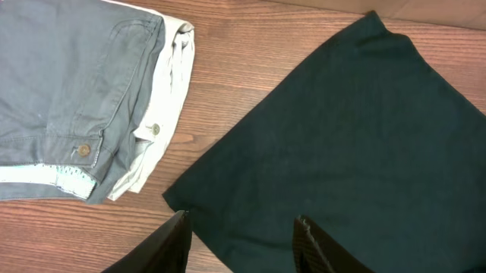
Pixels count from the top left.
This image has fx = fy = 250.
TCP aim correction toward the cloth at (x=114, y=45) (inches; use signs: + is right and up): -6.4, 1.6
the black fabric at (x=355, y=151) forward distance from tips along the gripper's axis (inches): 11.1
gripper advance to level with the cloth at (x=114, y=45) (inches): 10.0
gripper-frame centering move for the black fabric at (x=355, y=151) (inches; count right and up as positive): 7.2, -5.0
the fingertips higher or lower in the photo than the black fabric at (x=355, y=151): lower
